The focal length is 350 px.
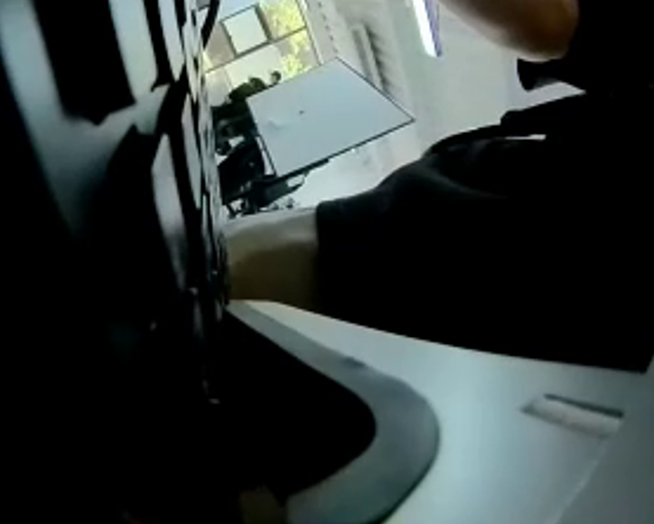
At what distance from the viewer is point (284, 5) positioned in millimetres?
3240

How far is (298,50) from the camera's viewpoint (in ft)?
11.367

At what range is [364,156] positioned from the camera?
3.456 metres

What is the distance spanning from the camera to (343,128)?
7.293 feet
